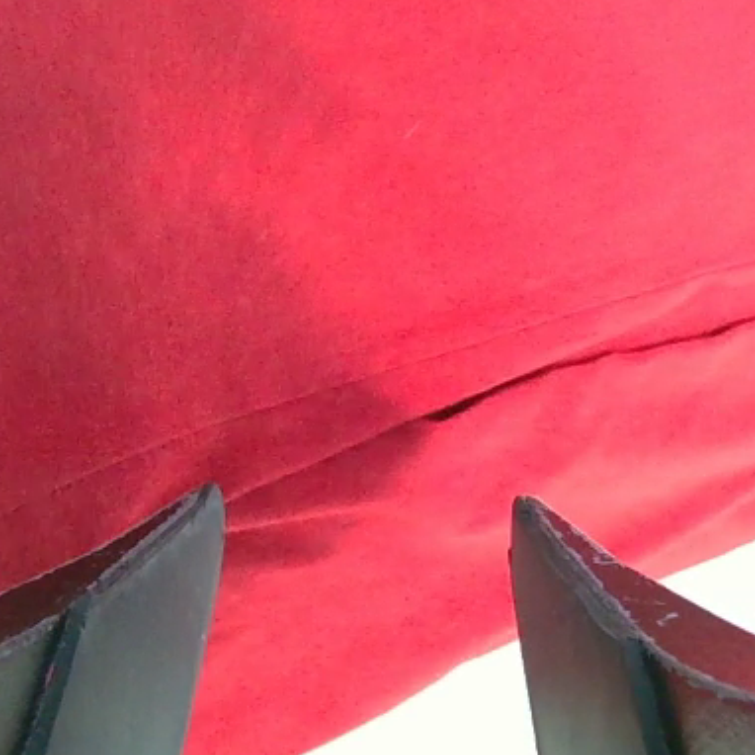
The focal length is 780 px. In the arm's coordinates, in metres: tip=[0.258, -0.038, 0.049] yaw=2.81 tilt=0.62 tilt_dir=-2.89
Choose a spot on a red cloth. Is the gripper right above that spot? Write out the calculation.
Red cloth: pixel (386, 236)
Spot straight below the gripper: (283, 415)
Error right in the picture ~ 0.028 m
Error up in the picture ~ 0.038 m
Picture right, in the arm's axes = (cos(yaw), sin(yaw)) = (cos(2.81), sin(2.81)) = (-0.946, 0.326)
Picture up, in the arm's axes = (-sin(yaw), cos(yaw)) = (-0.326, -0.946)
Move = error right * picture right + error up * picture up = 0.028 * (-0.946, 0.326) + 0.038 * (-0.326, -0.946) = (-0.039, -0.027) m
Goal = tip + move = (0.258, -0.038) + (-0.039, -0.027) = (0.219, -0.065) m
Length of the move = sqrt((-0.039)**2 + (-0.027)**2) = 0.047 m
Lined up (within 0.02 m)? 0.047 >= 0.02, so no
